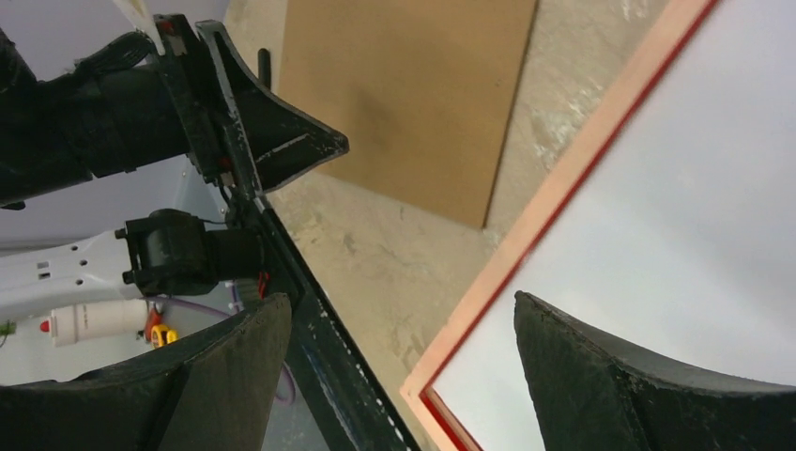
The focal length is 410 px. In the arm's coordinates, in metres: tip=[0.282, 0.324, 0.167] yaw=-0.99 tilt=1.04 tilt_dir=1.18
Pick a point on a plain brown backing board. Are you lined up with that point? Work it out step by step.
Plain brown backing board: pixel (402, 68)
Going straight down, the gripper lands at: (564, 270)
Gap right in the picture: about -0.132 m
Gap up in the picture: about 0.156 m
Picture right, in the arm's axes = (cos(yaw), sin(yaw)) = (cos(-0.99), sin(-0.99)) = (0.549, -0.836)
Picture up, in the arm's axes = (-sin(yaw), cos(yaw)) = (0.836, 0.549)
Move = gap right * picture right + gap up * picture up = -0.132 * (0.549, -0.836) + 0.156 * (0.836, 0.549) = (0.058, 0.196) m
New position = tip + move = (0.282, 0.324) + (0.058, 0.196) = (0.340, 0.520) m
Length of the move = sqrt(0.058^2 + 0.196^2) = 0.204 m
Lined up (within 0.02 m)? 0.204 >= 0.02, so no
